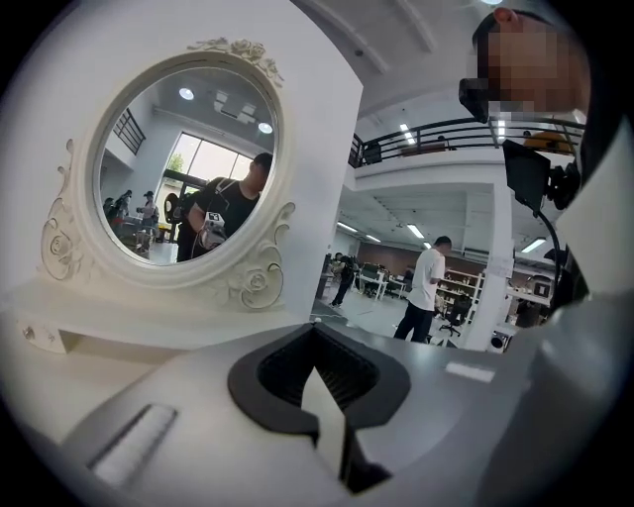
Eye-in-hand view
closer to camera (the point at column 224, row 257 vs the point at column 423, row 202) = point at column 224, row 257
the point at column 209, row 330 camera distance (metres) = 0.27
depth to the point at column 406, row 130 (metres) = 2.12
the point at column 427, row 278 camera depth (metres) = 1.35
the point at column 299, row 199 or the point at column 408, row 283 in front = point at column 299, row 199
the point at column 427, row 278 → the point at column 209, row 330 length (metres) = 1.80
